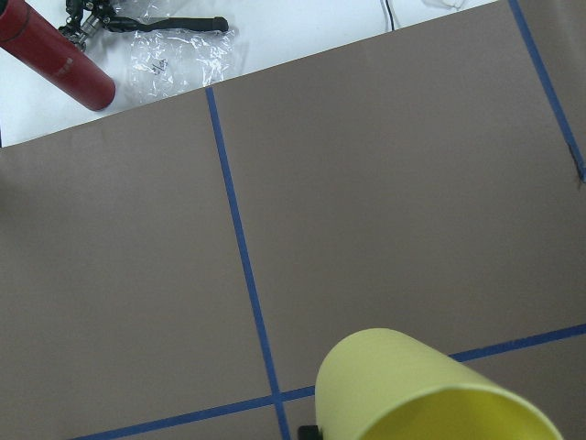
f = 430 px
- Point (217,156) and point (157,84): distance? (Unit: m)
- Roughly 0.202 m in a straight line.
- What's the range from the camera to point (188,329)? (Unit: m)
- It's 0.510 m away.
- Tell me the distance from the camera to point (113,182). (Unit: m)
- Looks like 0.558 m.
- Estimate the camera's range to point (229,352). (Unit: m)
- It's roughly 0.498 m from the lens.
- Tell which is farther away: point (393,137) or point (157,84).
- Point (157,84) is the more distant one.
- Point (217,156) — depth? (Unit: m)
- 0.543 m or so.
- how far apart point (188,329) and point (61,423)
(Unit: m)
- Somewhere around 0.193 m.
